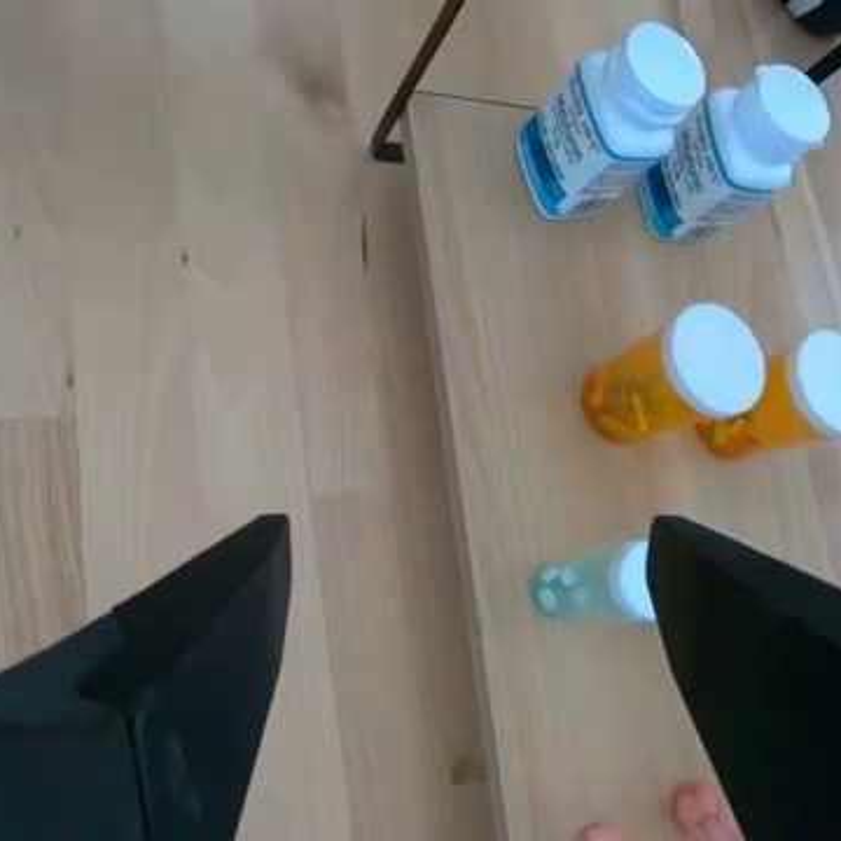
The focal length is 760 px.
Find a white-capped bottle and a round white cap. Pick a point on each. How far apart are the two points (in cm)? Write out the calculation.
White-capped bottle: at (596, 136), depth ≈ 31.8 cm
Round white cap: at (783, 120), depth ≈ 31.7 cm
Gap in the image plane ≈ 7.9 cm
Depth gap = 31.8 - 31.7 = 0.1 cm
Total distance = sqrt(gap in the image plane^2 + depth gap^2) = sqrt(7.9^2 + 0.1^2) = 7.9 cm
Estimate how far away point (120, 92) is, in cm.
35.5
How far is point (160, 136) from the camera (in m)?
0.36
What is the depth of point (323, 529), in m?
0.33
